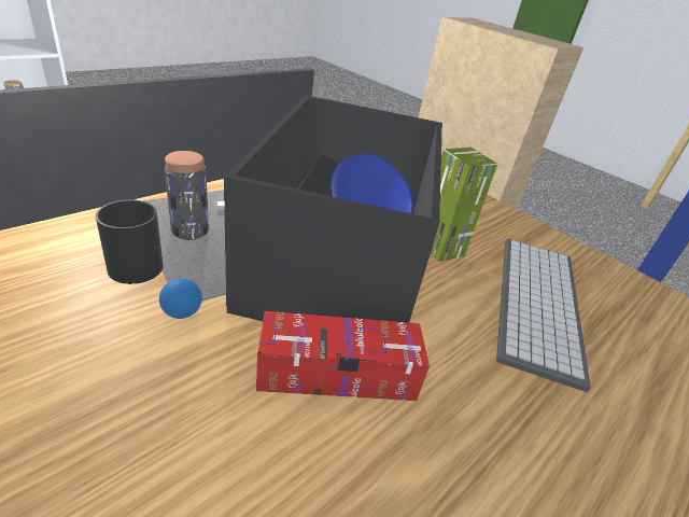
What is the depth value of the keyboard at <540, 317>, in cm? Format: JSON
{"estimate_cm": 73.0}
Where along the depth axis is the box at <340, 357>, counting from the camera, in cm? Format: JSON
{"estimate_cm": 53.3}
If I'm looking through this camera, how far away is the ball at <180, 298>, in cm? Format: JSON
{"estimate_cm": 60.7}
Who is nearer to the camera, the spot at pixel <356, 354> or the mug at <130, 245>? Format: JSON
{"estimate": "spot at pixel <356, 354>"}
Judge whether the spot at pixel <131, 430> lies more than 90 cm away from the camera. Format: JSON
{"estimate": false}
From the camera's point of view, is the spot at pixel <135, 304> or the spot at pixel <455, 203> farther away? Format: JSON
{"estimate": "spot at pixel <455, 203>"}
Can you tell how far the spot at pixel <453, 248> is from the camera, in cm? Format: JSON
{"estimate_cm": 84.7}
